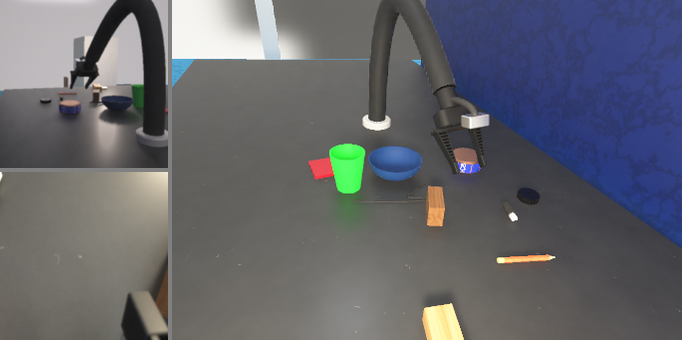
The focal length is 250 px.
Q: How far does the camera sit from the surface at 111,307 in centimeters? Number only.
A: 16.9
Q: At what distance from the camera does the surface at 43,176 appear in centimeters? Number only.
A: 19.5
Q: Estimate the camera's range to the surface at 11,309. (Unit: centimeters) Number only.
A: 16.2
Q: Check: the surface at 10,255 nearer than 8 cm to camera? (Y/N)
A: N
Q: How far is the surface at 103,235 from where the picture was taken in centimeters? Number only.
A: 18.4
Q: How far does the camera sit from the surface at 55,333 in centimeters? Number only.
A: 16.1
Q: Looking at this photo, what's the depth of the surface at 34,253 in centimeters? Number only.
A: 17.5
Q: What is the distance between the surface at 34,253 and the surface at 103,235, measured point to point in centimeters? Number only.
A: 5.3
